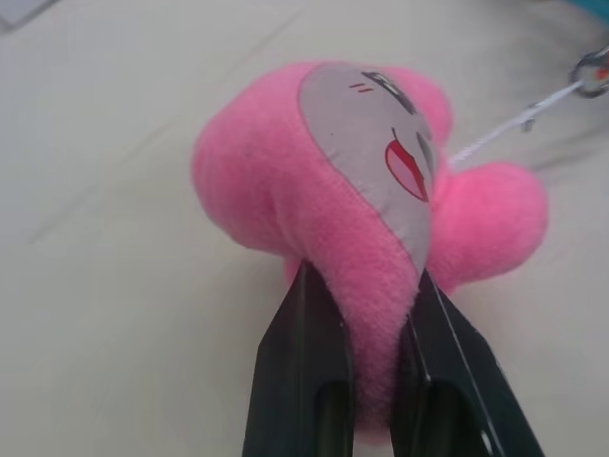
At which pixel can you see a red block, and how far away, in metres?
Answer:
Not in this picture
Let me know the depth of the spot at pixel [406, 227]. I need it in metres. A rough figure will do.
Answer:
Around 0.07 m
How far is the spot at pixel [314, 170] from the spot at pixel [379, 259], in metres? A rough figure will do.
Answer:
Around 0.02 m
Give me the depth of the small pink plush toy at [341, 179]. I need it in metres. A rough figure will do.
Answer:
Around 0.07 m
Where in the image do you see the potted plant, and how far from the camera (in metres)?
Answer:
Not found
